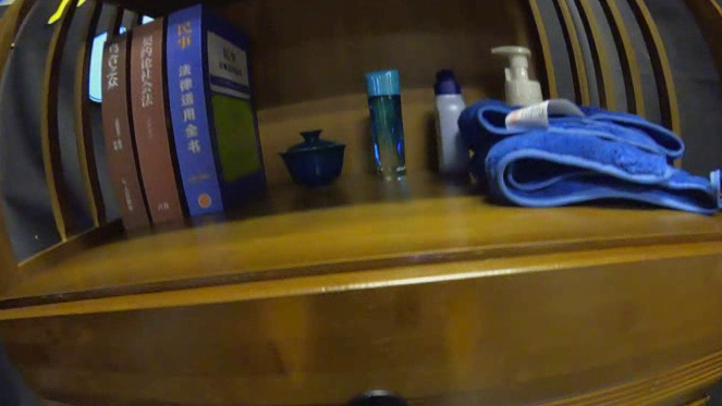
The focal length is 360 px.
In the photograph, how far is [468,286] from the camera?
0.120 meters

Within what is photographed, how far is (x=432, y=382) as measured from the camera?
0.125 metres

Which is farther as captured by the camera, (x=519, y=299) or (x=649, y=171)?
(x=649, y=171)

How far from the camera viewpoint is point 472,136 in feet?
0.841

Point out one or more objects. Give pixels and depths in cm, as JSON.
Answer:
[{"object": "folded blue towel", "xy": [589, 161], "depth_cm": 18.7}, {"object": "wooden cabinet", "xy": [372, 321], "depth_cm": 12.2}, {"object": "small lidded cup", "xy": [314, 158], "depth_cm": 37.1}]

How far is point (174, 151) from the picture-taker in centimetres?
33.1

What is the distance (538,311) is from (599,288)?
0.030 m

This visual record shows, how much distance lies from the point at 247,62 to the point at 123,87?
7.85 inches

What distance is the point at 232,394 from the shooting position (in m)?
0.129

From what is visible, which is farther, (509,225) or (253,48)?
(253,48)

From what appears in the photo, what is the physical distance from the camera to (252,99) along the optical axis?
473 mm

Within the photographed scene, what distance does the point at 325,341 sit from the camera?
4.87 inches

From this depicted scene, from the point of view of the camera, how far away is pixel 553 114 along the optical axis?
0.217m

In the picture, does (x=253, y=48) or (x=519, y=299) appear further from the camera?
(x=253, y=48)

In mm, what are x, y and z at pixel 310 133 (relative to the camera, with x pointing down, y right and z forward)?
(-90, -54, 385)

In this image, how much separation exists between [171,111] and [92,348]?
0.272 meters

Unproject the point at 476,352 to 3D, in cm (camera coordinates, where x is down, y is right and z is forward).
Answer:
(6.5, 4.6, 12.3)

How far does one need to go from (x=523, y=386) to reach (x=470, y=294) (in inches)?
2.41
